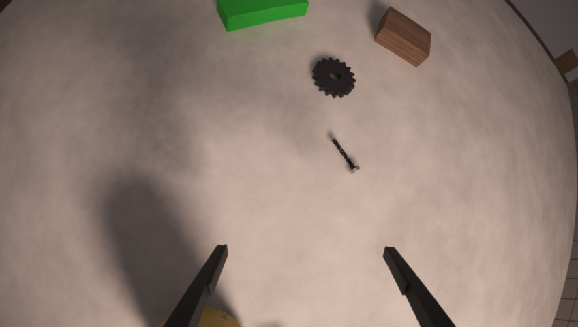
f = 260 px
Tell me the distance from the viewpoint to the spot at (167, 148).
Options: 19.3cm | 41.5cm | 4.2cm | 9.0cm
19.3cm
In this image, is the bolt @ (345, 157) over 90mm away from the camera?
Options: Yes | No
Yes
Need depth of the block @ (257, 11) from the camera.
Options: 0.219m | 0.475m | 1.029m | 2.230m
0.219m
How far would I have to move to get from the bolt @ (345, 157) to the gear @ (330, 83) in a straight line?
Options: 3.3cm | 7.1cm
7.1cm
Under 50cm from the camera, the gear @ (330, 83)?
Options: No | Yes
Yes
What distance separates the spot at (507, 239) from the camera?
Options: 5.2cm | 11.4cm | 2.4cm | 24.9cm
24.9cm
